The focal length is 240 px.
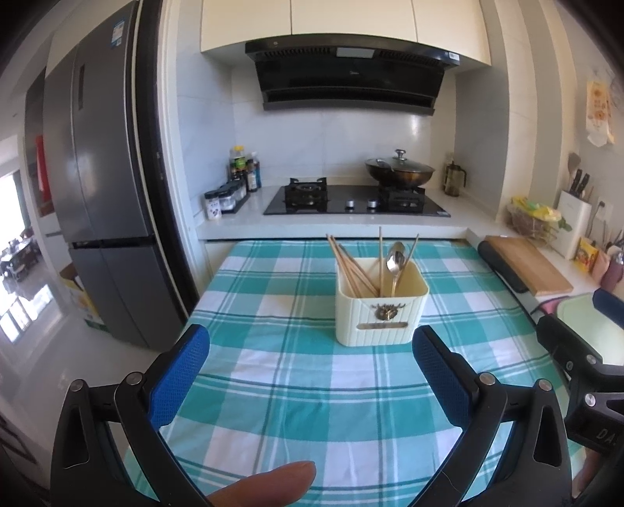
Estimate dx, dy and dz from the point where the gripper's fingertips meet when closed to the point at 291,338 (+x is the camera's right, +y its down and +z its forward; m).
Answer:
(-0.038, 0.127, 0.336)

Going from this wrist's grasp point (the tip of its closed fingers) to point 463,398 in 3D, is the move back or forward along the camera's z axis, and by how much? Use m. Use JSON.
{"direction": "back", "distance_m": 0.070}

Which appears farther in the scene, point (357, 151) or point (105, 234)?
point (357, 151)

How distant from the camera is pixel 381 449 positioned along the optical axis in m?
0.259

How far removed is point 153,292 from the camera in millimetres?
936

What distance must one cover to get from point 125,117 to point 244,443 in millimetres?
991

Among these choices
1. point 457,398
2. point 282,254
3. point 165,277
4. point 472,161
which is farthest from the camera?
point 472,161

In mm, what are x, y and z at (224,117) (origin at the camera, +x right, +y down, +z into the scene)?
(-428, -700, 1000)

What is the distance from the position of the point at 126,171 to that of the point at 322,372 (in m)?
0.918

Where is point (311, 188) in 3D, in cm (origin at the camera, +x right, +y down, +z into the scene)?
(0.8, -31.1, 104.3)

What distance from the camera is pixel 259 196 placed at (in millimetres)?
1134

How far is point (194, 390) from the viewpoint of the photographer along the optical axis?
35.1 centimetres

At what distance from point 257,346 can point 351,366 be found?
186 mm

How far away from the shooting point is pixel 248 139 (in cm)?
118.7

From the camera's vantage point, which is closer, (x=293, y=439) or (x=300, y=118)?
(x=293, y=439)

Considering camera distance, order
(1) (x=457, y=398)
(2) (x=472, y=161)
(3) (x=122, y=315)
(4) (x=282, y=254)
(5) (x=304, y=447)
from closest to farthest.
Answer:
(1) (x=457, y=398)
(5) (x=304, y=447)
(4) (x=282, y=254)
(2) (x=472, y=161)
(3) (x=122, y=315)

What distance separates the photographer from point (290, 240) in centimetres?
82.8

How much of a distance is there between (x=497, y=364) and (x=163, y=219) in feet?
3.466

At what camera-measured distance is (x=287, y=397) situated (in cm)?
35.2

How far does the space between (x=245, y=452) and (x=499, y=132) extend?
132.1 cm

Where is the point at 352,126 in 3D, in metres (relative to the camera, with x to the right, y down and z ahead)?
(0.226, -0.704, 1.137)

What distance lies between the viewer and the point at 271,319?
51.5 cm

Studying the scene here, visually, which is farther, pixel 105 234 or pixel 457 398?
pixel 105 234

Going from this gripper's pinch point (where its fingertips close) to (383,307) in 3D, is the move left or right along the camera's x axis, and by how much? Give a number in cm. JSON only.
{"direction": "right", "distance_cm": 12.1}

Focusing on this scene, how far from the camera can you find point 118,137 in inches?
23.21

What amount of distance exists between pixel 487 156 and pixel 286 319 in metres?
1.120

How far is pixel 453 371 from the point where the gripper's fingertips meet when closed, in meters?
0.081
